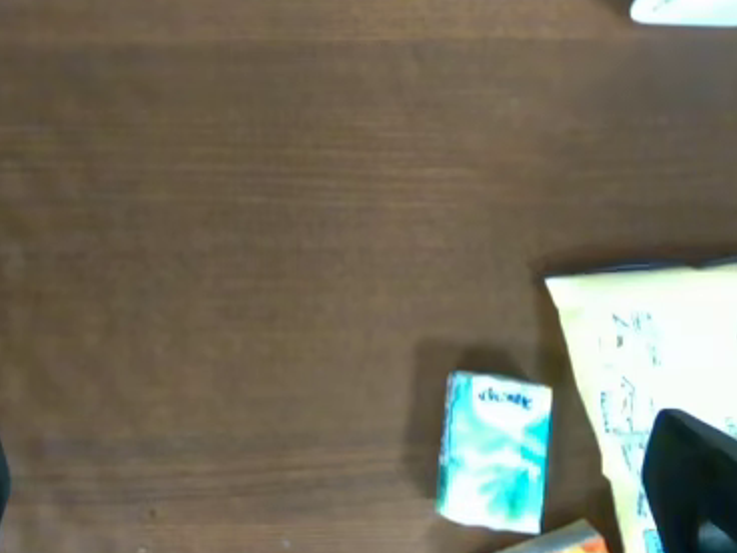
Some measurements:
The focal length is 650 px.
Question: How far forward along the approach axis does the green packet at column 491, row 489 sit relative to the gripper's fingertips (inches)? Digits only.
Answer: 6.7

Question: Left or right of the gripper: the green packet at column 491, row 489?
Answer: right

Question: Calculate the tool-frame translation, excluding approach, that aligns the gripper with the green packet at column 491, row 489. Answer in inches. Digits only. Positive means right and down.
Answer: [3.3, 7.9]

